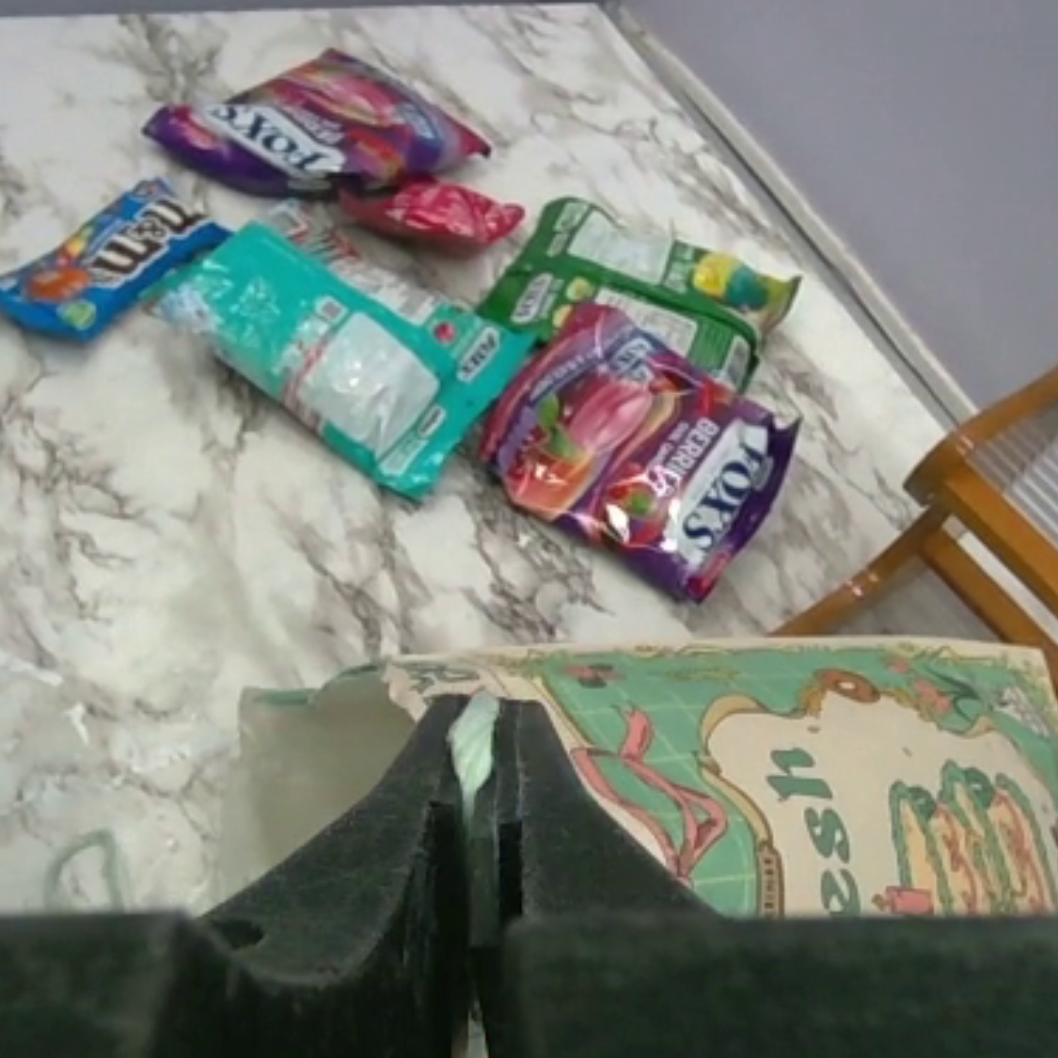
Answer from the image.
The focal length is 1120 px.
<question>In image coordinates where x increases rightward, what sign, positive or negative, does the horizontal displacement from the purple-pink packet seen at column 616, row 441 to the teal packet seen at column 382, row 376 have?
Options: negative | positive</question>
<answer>negative</answer>
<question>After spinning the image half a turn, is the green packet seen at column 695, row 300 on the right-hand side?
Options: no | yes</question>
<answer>no</answer>
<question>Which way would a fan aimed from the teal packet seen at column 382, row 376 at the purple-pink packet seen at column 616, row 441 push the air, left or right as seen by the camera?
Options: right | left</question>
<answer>right</answer>
